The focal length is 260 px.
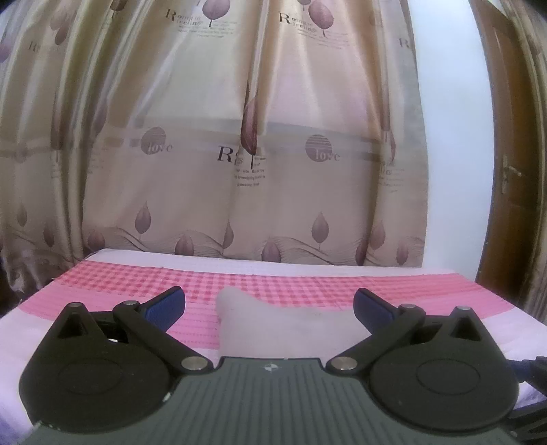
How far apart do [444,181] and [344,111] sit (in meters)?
0.446

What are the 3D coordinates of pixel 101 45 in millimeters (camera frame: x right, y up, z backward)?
(-494, 530, -472)

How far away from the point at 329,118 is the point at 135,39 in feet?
2.015

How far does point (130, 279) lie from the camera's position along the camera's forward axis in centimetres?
49.5

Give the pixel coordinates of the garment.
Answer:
(274,325)

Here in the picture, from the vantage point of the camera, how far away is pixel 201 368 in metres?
0.058

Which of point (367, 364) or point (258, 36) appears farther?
point (258, 36)

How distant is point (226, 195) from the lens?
0.674 meters

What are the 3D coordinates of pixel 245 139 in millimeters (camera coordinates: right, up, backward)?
(-60, 212, -595)

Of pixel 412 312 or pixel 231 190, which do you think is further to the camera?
pixel 231 190

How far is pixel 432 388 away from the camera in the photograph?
0.140 feet

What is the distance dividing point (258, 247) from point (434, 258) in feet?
2.105

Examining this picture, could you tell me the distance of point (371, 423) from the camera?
1.51 inches

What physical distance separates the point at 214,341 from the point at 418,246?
2.408ft

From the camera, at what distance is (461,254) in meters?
0.809

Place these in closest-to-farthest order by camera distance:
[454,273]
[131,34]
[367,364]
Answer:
1. [367,364]
2. [131,34]
3. [454,273]

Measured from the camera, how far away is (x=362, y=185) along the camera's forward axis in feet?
2.322

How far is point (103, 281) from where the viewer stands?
0.461 m
